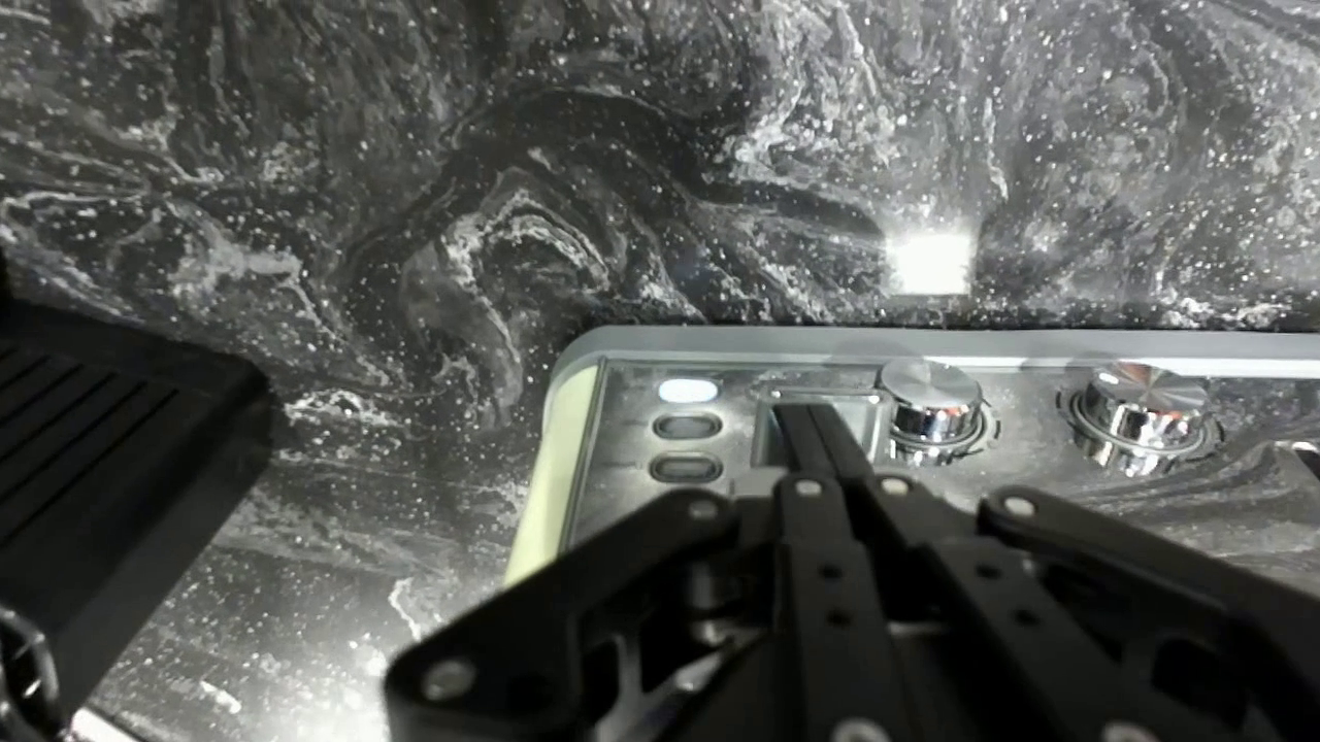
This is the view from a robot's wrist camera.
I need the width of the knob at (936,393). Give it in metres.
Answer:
0.023
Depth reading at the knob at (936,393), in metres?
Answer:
0.202
